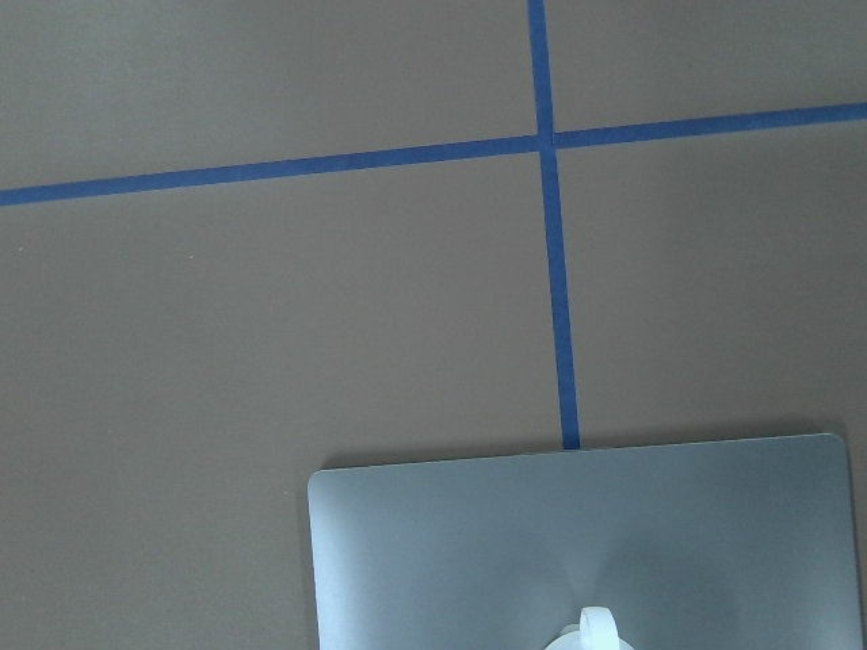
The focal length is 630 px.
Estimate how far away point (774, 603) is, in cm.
34.8
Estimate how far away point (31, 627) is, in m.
0.39
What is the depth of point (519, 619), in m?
0.36
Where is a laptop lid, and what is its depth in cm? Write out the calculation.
Location: (543, 540)
Edge pixels: (314, 576), (853, 540)
Size in the image = sqrt((853 - 314)^2 + (576 - 540)^2) = 540 px
Real size: about 30.4 cm
Distance = focal length * real size / size in the image = 630 * 30.4 / 540 = 35.5 cm
